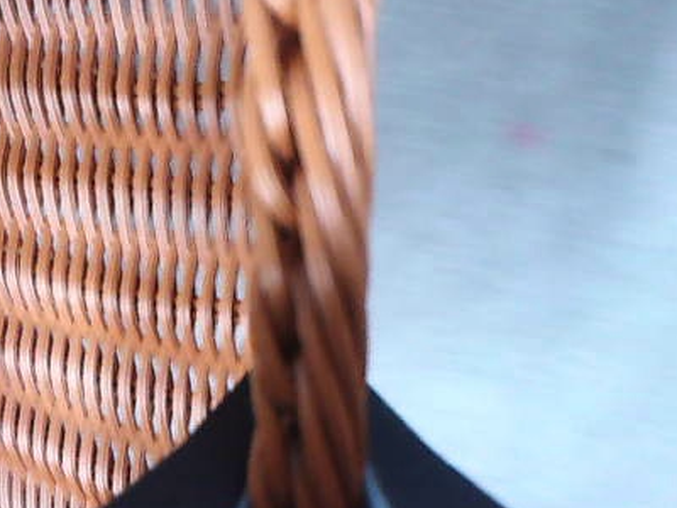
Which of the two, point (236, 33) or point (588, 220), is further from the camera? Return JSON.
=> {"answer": "point (588, 220)"}
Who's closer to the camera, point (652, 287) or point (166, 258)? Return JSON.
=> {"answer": "point (166, 258)"}
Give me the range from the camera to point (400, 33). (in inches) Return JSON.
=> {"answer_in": 11.9}
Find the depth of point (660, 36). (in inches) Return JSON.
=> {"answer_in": 11.6}
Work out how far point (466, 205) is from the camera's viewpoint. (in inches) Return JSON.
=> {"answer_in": 12.4}
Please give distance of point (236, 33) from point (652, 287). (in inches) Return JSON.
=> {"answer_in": 8.6}
